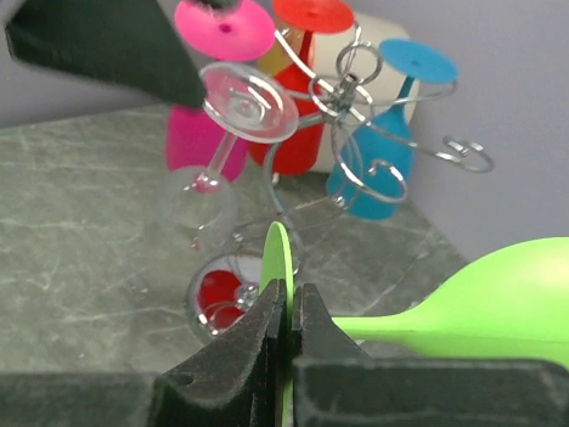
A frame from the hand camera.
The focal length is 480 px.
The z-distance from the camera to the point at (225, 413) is 0.043 m.
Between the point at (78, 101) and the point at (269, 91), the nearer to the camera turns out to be the point at (269, 91).
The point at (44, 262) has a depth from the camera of 0.563 m.
